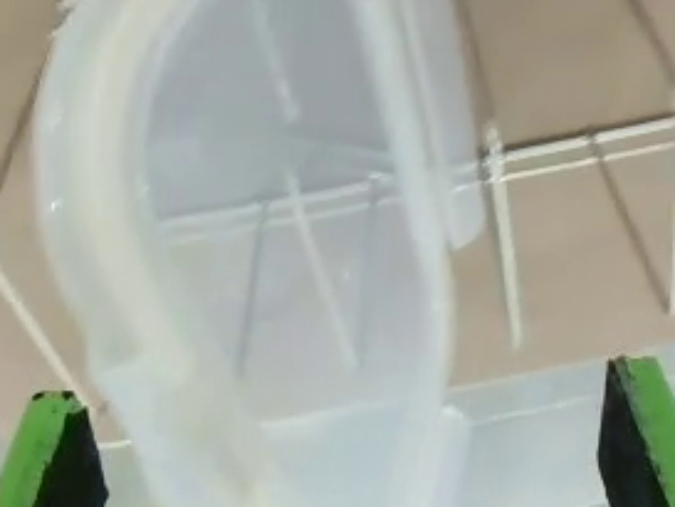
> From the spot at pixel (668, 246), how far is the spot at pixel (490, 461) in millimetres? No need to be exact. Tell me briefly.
Around 1205 mm, point to point.
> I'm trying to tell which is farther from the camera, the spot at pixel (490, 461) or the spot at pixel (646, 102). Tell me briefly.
Farther: the spot at pixel (490, 461)
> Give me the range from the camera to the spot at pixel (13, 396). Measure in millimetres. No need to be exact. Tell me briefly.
Maybe 377 mm.
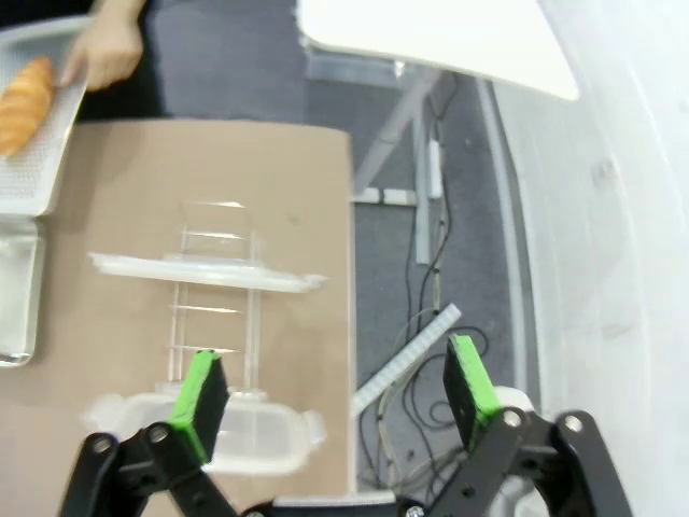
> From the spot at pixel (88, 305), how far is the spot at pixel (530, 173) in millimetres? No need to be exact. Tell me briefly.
Around 1674 mm, point to point.
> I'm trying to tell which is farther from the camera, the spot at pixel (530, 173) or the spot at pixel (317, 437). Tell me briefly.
Farther: the spot at pixel (530, 173)
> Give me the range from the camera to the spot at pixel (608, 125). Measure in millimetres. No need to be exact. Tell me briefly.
Maybe 1063 mm.
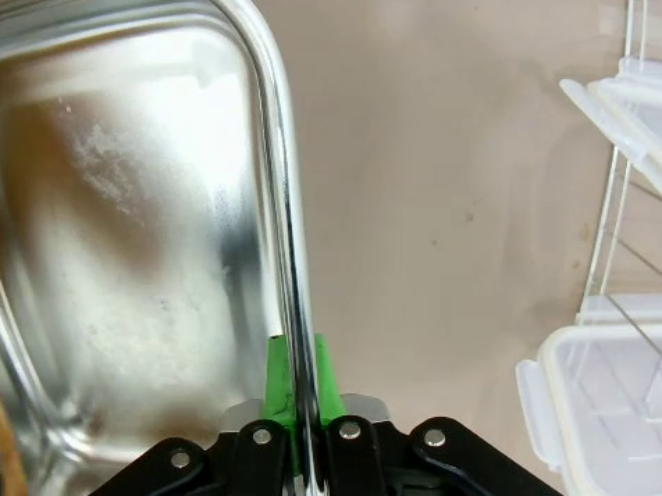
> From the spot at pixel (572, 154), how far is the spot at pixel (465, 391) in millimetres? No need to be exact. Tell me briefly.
Around 184 mm, point to point.
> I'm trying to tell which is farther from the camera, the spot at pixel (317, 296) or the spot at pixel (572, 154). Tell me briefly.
Farther: the spot at pixel (317, 296)
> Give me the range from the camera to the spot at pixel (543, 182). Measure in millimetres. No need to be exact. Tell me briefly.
Maybe 288 mm.
